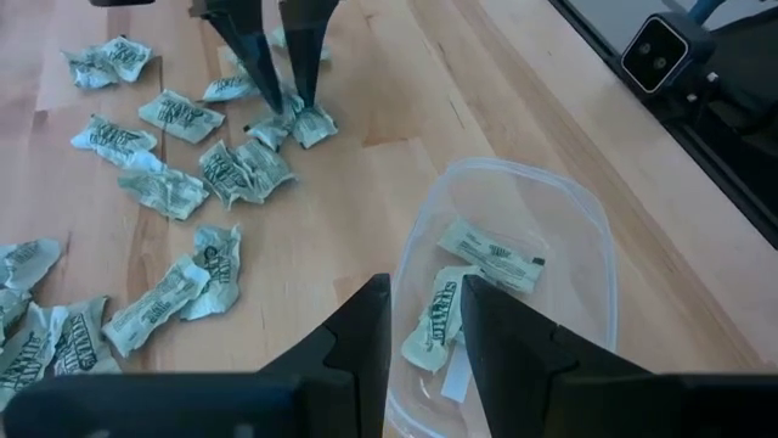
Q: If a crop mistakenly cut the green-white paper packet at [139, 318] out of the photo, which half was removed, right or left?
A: left
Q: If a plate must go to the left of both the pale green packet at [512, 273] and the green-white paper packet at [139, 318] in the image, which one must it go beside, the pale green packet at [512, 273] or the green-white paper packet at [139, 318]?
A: the green-white paper packet
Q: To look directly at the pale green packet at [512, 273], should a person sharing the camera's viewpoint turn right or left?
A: right
